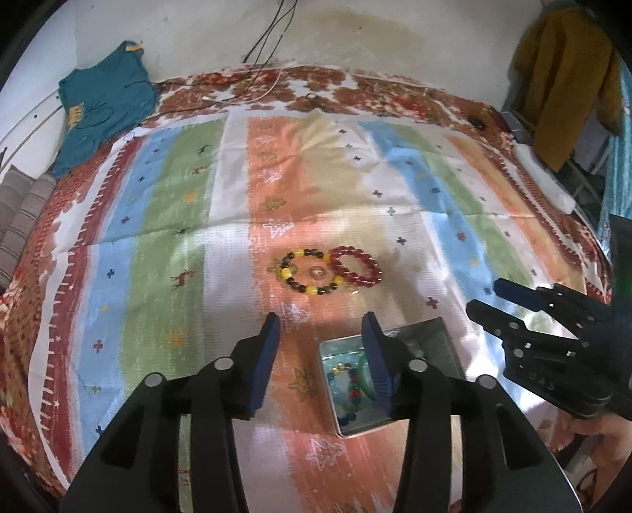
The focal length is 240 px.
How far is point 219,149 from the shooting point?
1.462 ft

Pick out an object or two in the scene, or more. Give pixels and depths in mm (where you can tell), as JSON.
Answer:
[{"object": "striped cloth", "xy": [166, 220], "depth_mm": 327}, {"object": "teal garment", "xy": [103, 103]}, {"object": "multicoloured bead bracelet", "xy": [351, 385]}]

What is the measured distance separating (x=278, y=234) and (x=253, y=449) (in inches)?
10.84

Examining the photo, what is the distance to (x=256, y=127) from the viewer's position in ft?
1.679

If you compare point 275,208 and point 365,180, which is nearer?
point 275,208

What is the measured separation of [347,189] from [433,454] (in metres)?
0.421

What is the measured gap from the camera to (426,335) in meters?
0.253

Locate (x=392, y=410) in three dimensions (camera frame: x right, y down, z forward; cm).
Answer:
(2.4, 5.1, 6.9)

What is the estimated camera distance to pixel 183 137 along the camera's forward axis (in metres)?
0.467

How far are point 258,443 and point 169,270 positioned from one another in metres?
0.242

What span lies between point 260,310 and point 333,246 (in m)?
0.143

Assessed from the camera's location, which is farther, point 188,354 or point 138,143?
point 138,143

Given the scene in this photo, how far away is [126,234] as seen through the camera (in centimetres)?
30.1

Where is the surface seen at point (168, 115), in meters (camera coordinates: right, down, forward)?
(-0.466, -0.445, 0.538)

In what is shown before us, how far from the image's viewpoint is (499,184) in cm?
59.0

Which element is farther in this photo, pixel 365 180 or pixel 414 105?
pixel 414 105

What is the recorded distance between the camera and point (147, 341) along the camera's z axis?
0.735 ft

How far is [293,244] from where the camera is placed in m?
0.343
